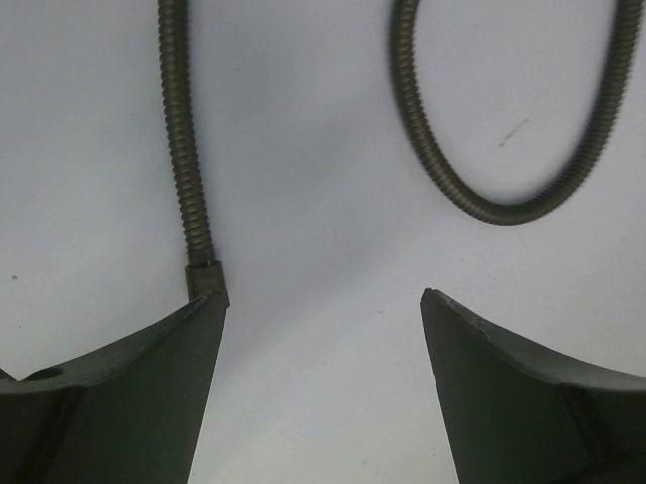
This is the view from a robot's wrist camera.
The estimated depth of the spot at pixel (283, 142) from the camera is 22 cm.
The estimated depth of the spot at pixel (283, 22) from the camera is 20 cm.
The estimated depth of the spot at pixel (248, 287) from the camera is 23 cm.
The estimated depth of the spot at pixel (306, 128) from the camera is 22 cm.
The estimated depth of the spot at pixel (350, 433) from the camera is 27 cm.
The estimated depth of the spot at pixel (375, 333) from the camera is 26 cm.
